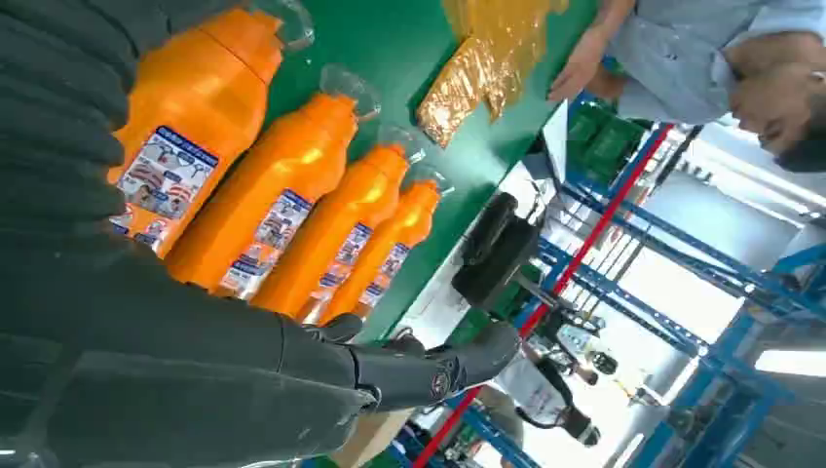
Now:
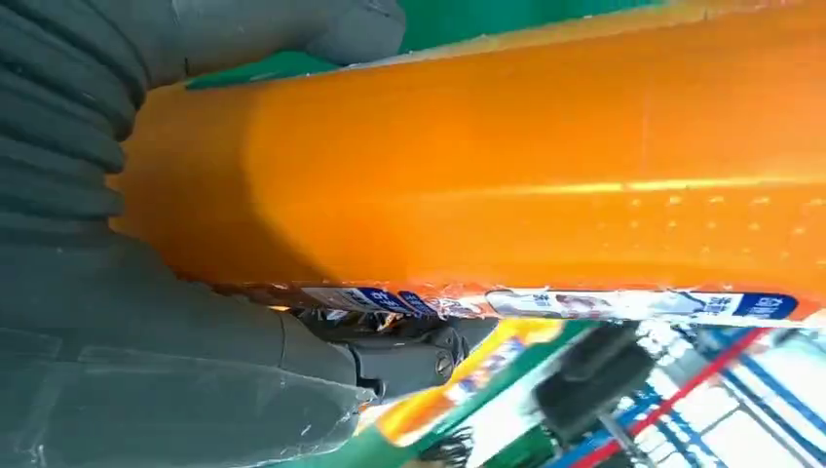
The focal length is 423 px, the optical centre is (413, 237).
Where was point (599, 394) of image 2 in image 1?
[501, 267]
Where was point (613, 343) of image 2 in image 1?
[497, 224]
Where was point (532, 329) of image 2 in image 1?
[410, 233]
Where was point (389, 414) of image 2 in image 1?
hidden
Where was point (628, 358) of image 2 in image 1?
[516, 232]
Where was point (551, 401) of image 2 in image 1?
[467, 285]
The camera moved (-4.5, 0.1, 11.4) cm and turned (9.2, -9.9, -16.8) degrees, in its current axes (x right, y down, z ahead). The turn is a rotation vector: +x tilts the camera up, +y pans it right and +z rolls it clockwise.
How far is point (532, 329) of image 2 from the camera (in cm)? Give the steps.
Same point in image 1: (410, 233)
Lens distortion: small
Corrected for the turn = (410, 233) rotated by (-9.2, 9.9, 16.8) degrees = (474, 311)
Parallax in x = 474 − 532 = -58 px
Pixels from centre = 474 − 413 = 61 px
Depth = (focal length × move right − pixels from centre × move ahead) / parallax = (423 × (-4.5) − 61 × 11.4) / (-58) = (-1903.5 − 695.4) / (-58) = -2598.9 / (-58) = 44.8 cm
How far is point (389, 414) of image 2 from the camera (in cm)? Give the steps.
Same point in image 1: hidden, so can't triangulate
Estimated depth ≈ 43.3 cm
